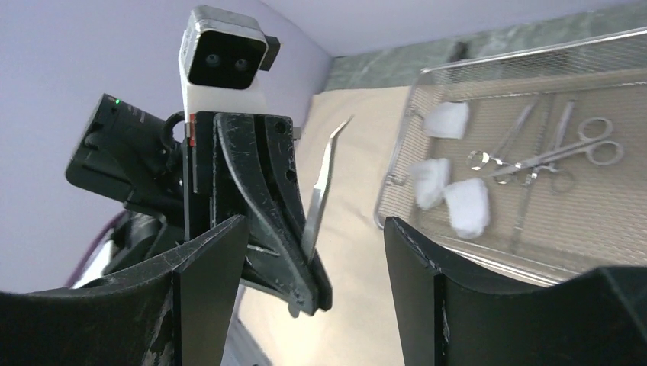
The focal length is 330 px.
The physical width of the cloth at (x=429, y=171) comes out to 5.5 centimetres.
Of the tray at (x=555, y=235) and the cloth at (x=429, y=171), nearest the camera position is the tray.
